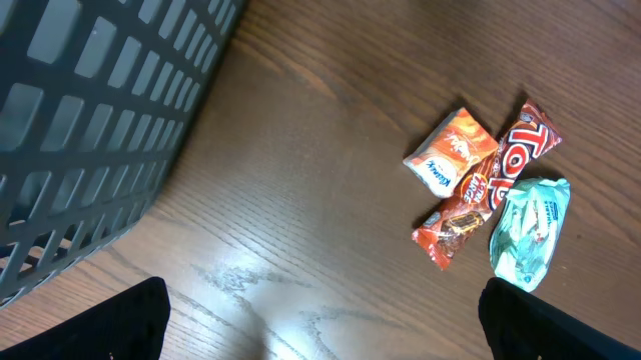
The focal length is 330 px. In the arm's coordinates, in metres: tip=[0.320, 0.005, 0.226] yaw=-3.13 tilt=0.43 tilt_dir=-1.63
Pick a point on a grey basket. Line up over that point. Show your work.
Grey basket: at (110, 60)
Where the gripper would land: (313, 207)
Error right in the picture ≈ -0.096 m
Error up in the picture ≈ 0.088 m
Picture right, in the arm's axes = (cos(yaw), sin(yaw)) = (cos(-3.13), sin(-3.13)) = (-1.000, -0.012)
Picture up, in the arm's axes = (-sin(yaw), cos(yaw)) = (0.012, -1.000)
Move = error right × picture right + error up × picture up = -0.096 × (-1.000, -0.012) + 0.088 × (0.012, -1.000) = (0.097, -0.087) m
Target = tip + move = (0.320, 0.005) + (0.097, -0.087) = (0.417, -0.082) m
Distance to move = √(0.097² + (-0.087)²) = 0.130 m
Lined up before the move (within 0.02 m)? 0.130 ≥ 0.02, so no
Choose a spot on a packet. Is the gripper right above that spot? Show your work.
Packet: at (459, 144)
Where the gripper would land: (313, 207)
Error right in the picture ≈ 0.134 m
Error up in the picture ≈ 0.062 m
Picture right, in the arm's axes = (cos(yaw), sin(yaw)) = (cos(-3.13), sin(-3.13)) = (-1.000, -0.012)
Picture up, in the arm's axes = (-sin(yaw), cos(yaw)) = (0.012, -1.000)
Move = error right × picture right + error up × picture up = 0.134 × (-1.000, -0.012) + 0.062 × (0.012, -1.000) = (-0.133, -0.064) m
Target = tip + move = (0.320, 0.005) + (-0.133, -0.064) = (0.187, -0.059) m
Distance to move = √((-0.133)² + (-0.064)²) = 0.148 m
Lined up (within 0.02 m)? 0.148 ≥ 0.02, so no
